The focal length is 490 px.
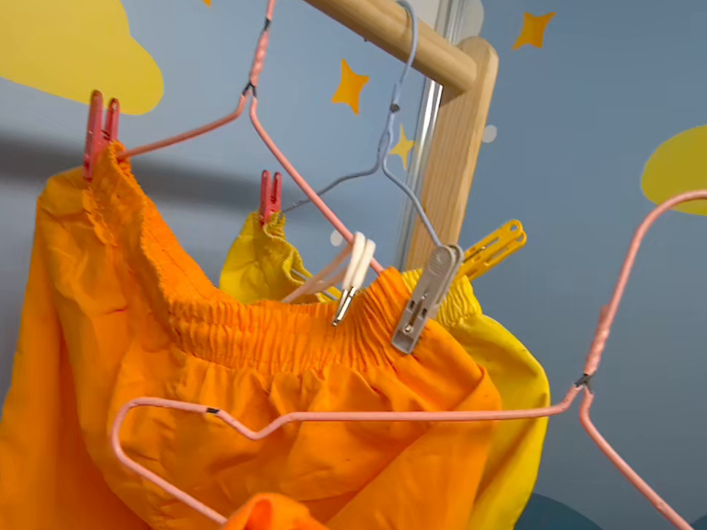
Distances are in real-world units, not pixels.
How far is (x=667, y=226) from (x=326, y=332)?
0.524 m

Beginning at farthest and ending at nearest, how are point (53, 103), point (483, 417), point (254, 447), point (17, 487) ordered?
point (53, 103)
point (17, 487)
point (254, 447)
point (483, 417)

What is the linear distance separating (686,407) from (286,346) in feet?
1.804

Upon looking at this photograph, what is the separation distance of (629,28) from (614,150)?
0.428ft

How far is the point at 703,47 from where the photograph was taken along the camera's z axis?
624 mm

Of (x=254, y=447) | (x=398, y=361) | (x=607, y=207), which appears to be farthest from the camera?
(x=607, y=207)

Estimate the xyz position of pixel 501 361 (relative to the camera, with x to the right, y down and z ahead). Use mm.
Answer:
(93, 60, 311)

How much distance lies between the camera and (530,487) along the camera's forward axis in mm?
298

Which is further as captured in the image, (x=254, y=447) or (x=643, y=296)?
(x=643, y=296)

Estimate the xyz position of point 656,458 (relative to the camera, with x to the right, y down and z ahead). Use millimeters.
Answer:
(383, 231, 605)

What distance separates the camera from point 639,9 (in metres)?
0.668

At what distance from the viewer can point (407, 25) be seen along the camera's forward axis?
390 mm

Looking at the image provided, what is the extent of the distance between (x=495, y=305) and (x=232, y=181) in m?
0.418

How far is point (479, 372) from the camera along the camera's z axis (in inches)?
9.54

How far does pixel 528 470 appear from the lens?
292 mm

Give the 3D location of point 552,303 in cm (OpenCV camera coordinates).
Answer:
(27.7, 5.8, 70.6)

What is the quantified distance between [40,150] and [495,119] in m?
0.589

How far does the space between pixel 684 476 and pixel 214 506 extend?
58.0 centimetres

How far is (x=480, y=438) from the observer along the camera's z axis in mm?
236

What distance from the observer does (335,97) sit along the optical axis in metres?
0.706

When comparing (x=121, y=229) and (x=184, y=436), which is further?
(x=121, y=229)

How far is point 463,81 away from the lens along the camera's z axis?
461 mm
